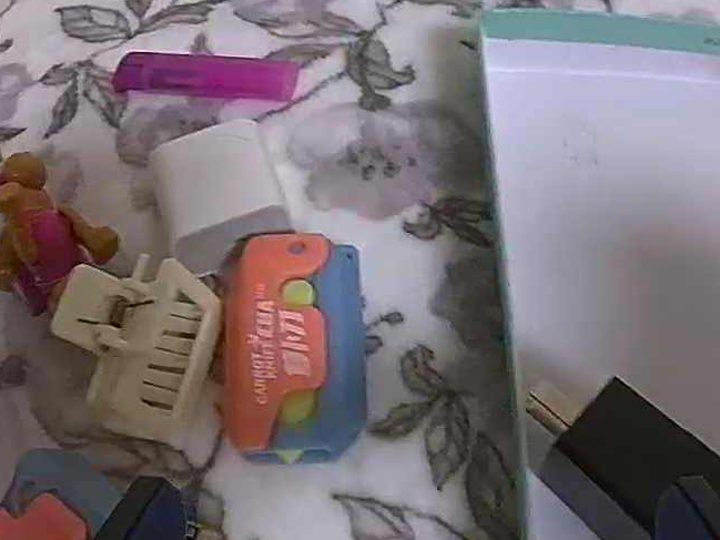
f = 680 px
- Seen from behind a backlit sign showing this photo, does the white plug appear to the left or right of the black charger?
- Right.
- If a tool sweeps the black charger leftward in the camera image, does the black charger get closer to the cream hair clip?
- Yes.
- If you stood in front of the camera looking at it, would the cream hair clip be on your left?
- No.
